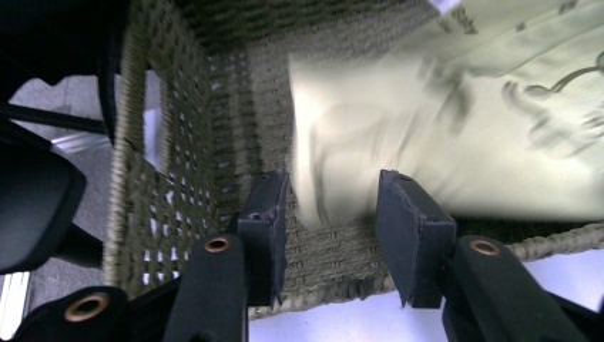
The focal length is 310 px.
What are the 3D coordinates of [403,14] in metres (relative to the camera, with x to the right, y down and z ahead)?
(0.103, -0.157, 0.310)

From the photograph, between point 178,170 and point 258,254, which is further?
point 178,170

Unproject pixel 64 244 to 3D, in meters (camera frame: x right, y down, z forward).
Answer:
(-0.273, 0.085, 0.355)

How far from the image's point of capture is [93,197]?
105.6 centimetres

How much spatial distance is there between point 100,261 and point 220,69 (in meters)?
0.323

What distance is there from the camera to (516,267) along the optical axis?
0.060m

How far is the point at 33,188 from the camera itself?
0.721ft

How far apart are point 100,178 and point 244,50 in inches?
39.51

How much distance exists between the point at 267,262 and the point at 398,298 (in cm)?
17.3

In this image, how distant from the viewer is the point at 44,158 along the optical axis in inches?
9.15

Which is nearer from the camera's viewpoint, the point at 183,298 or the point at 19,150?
the point at 183,298

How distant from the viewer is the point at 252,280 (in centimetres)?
7.5

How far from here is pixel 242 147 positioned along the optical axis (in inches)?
10.98

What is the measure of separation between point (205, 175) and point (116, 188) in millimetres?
105

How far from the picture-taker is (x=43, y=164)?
229mm

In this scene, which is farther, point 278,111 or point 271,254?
point 278,111

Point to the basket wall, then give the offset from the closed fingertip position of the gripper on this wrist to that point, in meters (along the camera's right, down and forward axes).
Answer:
(163, 200), offset (-0.091, 0.011, 0.070)

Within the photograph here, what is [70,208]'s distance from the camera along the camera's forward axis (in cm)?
22.6

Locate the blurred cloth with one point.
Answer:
(443, 107)
